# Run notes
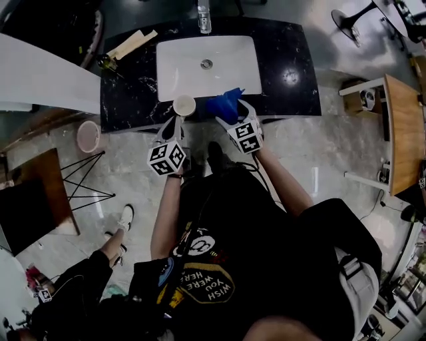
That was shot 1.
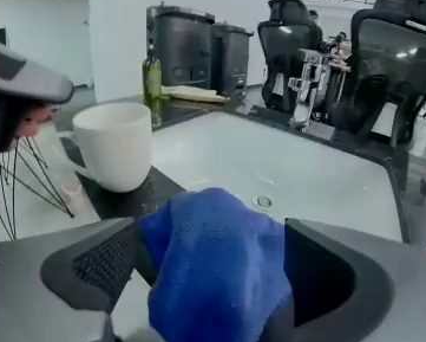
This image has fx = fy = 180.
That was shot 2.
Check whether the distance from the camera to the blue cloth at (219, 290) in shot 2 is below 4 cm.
Nope
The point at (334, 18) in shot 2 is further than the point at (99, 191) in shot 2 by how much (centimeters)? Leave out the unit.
316.1
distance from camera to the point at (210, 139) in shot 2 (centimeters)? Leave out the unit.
34.7
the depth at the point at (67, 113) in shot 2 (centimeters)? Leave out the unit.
37.9
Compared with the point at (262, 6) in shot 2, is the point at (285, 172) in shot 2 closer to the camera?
Yep
